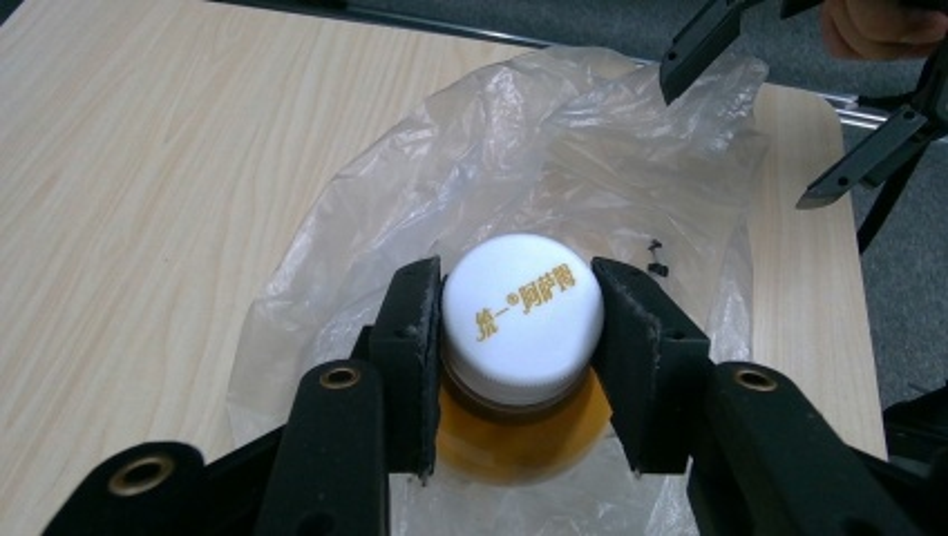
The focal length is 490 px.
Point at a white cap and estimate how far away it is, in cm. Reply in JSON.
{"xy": [522, 302], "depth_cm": 9.3}
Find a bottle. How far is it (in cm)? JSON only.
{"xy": [524, 407], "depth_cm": 9.4}
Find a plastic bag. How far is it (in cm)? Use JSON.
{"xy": [548, 150], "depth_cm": 25.3}
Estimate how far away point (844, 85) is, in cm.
118.9
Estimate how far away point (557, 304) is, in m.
0.09
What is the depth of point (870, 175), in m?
0.16
